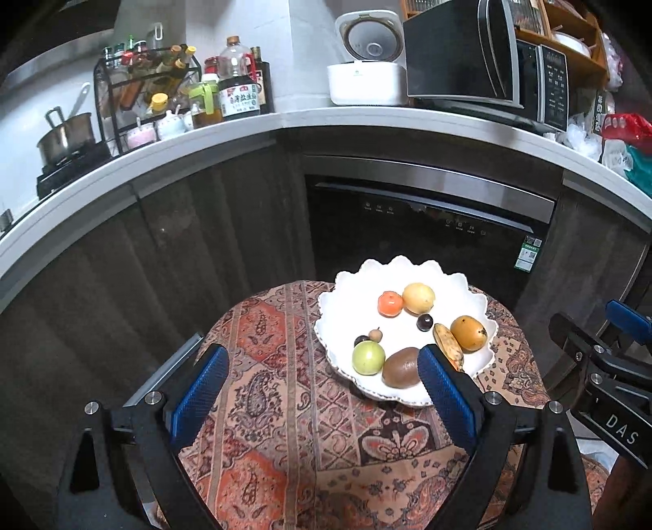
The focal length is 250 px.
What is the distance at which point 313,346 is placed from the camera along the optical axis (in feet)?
1.34

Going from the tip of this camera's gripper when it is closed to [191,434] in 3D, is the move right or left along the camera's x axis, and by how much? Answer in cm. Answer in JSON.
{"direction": "left", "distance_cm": 4.7}

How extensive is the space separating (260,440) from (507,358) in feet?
1.36

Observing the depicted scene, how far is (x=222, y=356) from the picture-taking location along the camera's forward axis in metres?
0.10

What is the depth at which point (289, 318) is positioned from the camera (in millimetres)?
461

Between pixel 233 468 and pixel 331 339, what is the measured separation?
0.24 m

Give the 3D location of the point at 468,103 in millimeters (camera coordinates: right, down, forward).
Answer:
(396, -473, 475)

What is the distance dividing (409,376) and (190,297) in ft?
1.42

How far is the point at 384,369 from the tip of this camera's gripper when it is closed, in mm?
229

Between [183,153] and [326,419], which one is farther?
[183,153]

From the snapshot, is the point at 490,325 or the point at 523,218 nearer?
the point at 490,325

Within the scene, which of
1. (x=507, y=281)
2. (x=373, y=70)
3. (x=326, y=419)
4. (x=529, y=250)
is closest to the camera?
(x=326, y=419)

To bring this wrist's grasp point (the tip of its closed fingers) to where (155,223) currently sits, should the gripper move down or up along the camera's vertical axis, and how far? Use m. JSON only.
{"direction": "up", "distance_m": 0.127}

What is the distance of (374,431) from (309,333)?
0.20m

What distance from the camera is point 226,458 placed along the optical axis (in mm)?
255

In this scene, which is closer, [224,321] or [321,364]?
[321,364]

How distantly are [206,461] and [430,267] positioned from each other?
49.5 centimetres

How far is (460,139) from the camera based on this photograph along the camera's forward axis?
0.37 metres

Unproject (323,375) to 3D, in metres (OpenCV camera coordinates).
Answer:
(0.001, 0.150, 0.364)

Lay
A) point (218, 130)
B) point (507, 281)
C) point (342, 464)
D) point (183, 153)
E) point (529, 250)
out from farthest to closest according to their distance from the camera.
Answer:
point (507, 281)
point (529, 250)
point (218, 130)
point (183, 153)
point (342, 464)

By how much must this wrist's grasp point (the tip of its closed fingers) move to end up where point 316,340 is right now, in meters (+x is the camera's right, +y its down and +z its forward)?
(-0.011, 0.073, 0.287)

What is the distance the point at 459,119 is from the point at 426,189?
0.17 meters

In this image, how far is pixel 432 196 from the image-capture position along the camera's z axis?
0.48 meters

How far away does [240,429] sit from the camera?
0.960 ft

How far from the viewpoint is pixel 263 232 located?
0.61 m

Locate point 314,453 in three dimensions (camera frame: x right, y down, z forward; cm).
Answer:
(-1.1, 22.7, 26.6)

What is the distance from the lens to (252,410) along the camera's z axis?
31.6cm
